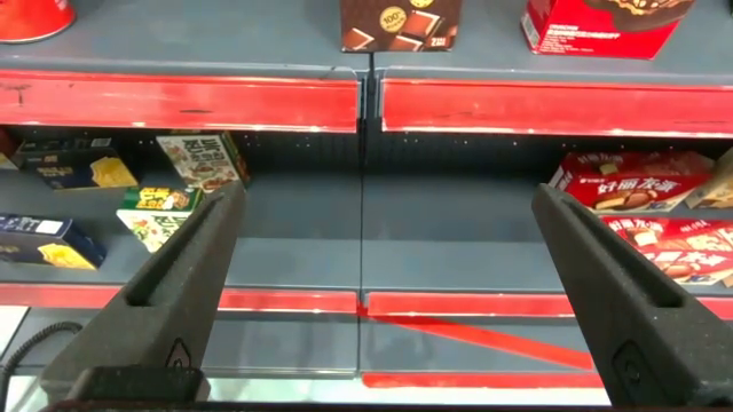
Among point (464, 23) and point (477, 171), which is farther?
point (477, 171)

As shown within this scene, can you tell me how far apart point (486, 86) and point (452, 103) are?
0.085ft

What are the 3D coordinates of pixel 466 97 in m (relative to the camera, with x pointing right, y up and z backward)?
(0.074, 0.079, -0.270)

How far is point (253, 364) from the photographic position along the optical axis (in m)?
0.881

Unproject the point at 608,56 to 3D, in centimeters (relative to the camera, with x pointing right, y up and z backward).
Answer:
(18.8, 11.6, -28.5)

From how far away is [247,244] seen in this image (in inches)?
25.06

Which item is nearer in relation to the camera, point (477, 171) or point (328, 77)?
point (328, 77)

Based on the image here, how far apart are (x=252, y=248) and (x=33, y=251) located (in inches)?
12.38

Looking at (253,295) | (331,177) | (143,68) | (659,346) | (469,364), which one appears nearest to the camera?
(659,346)

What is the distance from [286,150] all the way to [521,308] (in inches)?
20.31

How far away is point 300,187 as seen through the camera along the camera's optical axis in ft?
2.334

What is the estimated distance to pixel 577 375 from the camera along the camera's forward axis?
89.8 cm

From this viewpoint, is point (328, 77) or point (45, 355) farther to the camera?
point (45, 355)

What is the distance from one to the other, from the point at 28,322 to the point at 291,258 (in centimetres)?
84.8

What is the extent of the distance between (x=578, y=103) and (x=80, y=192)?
0.797 meters

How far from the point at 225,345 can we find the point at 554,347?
80.8 cm

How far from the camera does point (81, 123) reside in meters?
0.282

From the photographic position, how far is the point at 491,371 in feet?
2.878

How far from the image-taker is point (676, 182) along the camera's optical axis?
0.630 m

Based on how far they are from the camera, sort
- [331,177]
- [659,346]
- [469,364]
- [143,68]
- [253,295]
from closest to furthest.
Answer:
[659,346] < [143,68] < [253,295] < [331,177] < [469,364]

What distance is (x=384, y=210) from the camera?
0.682 meters

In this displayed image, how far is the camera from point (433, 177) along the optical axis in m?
0.733

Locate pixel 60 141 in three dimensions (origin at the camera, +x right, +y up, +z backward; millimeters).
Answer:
(-527, 112, -638)
